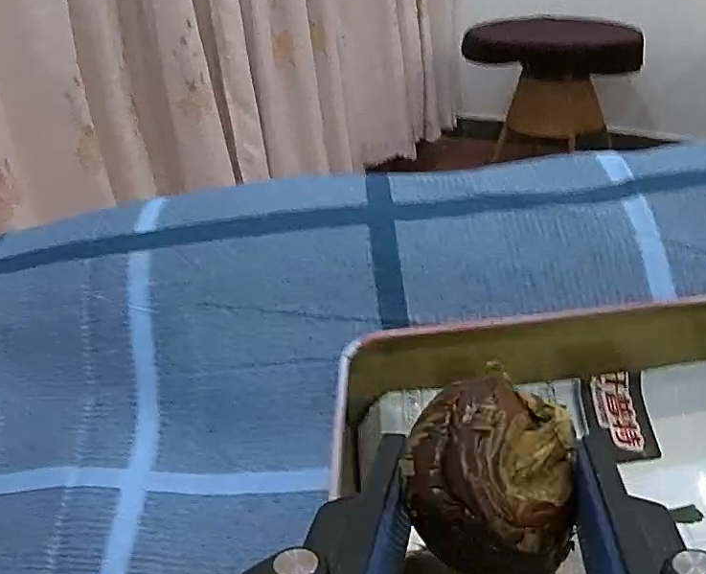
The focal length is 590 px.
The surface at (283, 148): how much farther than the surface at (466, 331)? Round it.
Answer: By about 141 cm.
